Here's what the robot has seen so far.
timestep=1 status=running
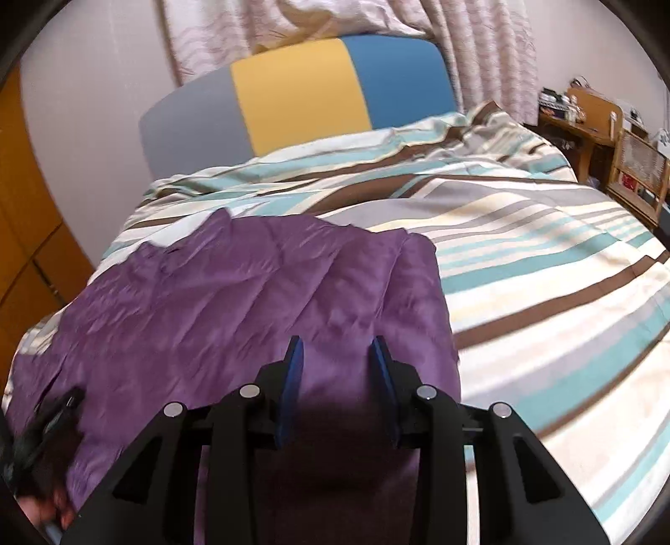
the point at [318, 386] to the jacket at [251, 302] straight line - 3 inches
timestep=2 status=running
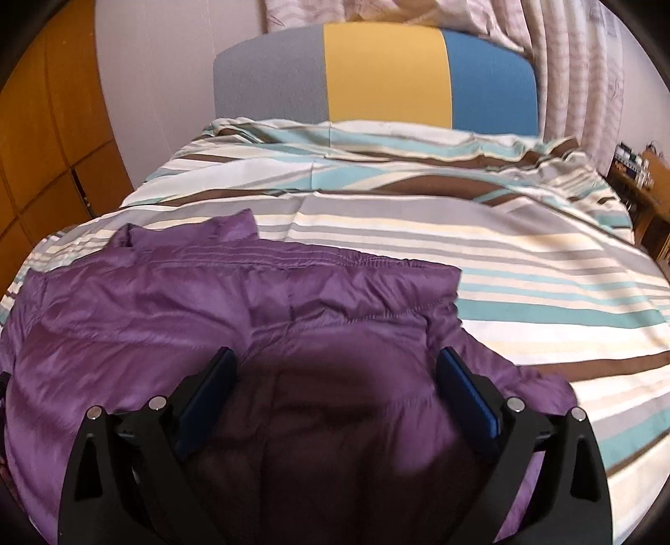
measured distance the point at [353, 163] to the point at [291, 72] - 20 inches
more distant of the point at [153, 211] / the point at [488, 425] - the point at [153, 211]
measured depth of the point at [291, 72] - 23 inches
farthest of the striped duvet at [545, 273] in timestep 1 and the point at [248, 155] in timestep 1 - the point at [248, 155] in timestep 1
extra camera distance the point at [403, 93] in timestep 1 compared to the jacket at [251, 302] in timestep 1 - 19 inches
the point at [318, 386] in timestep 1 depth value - 5 inches
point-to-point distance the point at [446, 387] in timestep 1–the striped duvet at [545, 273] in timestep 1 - 6 inches
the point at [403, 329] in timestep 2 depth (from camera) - 5 inches
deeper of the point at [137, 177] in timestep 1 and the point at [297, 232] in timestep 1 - the point at [137, 177] in timestep 1
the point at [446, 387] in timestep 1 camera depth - 4 inches
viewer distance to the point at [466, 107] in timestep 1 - 31 inches
